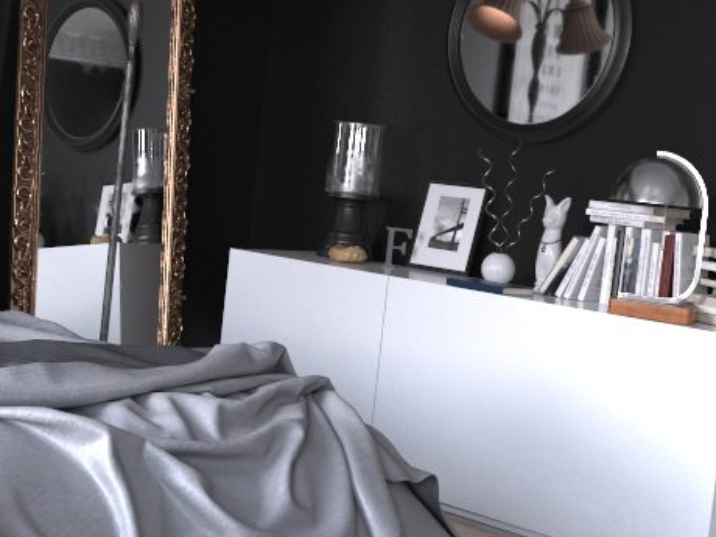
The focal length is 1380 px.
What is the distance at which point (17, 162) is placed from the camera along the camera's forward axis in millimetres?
5770

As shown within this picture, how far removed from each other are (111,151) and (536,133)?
1880mm

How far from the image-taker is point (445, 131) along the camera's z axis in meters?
6.26

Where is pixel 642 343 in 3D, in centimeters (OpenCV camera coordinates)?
(98, 26, 489)

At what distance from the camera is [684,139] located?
18.1 feet

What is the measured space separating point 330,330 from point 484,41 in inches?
57.1

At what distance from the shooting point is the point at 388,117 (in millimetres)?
6476

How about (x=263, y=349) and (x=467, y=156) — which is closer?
(x=263, y=349)

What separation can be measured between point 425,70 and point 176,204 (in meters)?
1.31

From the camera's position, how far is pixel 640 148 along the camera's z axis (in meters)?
5.63

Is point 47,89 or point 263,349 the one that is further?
point 47,89

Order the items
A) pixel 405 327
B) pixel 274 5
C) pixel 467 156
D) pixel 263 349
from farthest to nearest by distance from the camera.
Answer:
pixel 274 5, pixel 467 156, pixel 405 327, pixel 263 349

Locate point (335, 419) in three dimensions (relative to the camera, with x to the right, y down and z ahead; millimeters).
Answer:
(-61, 396, 3640)

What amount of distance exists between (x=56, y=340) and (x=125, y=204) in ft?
7.56

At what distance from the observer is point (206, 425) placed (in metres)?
3.38

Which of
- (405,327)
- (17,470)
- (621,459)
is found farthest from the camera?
(405,327)

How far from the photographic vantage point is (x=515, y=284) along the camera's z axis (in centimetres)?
601

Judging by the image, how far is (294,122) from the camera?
270 inches

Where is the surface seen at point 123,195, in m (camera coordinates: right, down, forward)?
(-1.07, -0.33, 6.23)

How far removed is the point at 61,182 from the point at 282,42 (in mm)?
1537

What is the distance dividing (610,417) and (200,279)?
2.55m

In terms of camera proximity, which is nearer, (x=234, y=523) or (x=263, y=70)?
(x=234, y=523)

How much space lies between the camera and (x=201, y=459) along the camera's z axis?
3.25 meters
